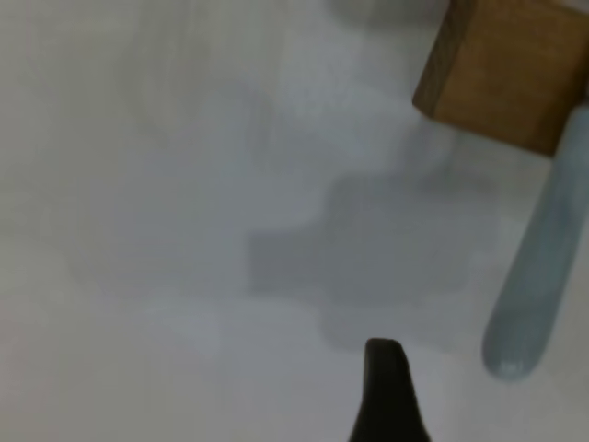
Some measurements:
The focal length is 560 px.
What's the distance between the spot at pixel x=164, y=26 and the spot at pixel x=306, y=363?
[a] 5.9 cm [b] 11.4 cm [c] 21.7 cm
b
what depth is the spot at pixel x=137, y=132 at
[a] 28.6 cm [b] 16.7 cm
b
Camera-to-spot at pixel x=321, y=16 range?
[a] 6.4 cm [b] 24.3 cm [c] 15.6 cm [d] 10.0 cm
c
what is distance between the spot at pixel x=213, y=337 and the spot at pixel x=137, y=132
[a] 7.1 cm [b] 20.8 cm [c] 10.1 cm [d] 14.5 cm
a
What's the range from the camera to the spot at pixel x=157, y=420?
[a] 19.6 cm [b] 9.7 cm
a
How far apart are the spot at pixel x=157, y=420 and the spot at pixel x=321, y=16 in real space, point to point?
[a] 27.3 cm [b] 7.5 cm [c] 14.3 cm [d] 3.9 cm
c
